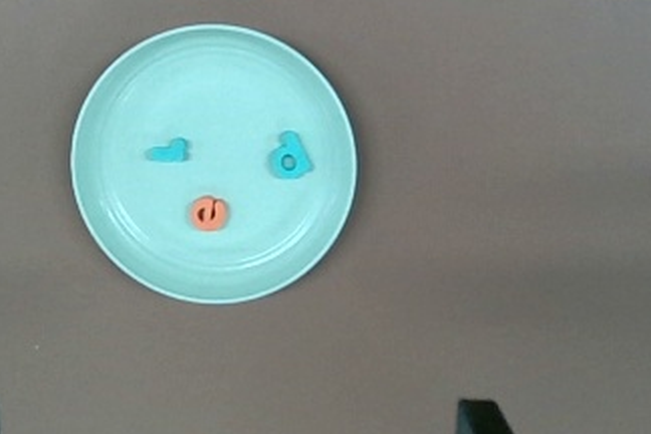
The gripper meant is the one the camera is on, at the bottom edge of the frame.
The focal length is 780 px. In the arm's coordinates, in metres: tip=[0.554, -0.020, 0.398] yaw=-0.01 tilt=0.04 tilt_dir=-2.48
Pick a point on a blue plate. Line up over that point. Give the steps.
Blue plate: at (211, 141)
Where the gripper would land: (283, 139)
Offset right in the image ~ -0.052 m
Offset up in the image ~ -0.002 m
Image right, in the arm's axes = (cos(yaw), sin(yaw)) = (cos(-0.01), sin(-0.01)) = (1.000, -0.010)
Image up, in the arm's axes = (-sin(yaw), cos(yaw)) = (0.010, 1.000)
Move = offset right * image right + offset up * image up = -0.052 * (1.000, -0.010) + (-0.002) * (0.010, 1.000) = (-0.052, -0.001) m
Goal = tip + move = (0.554, -0.020) + (-0.052, -0.001) = (0.502, -0.021) m
Distance to move = sqrt((-0.052)**2 + (-0.001)**2) = 0.052 m
Lined up before moving (within 0.02 m)? 0.052 >= 0.02, so no
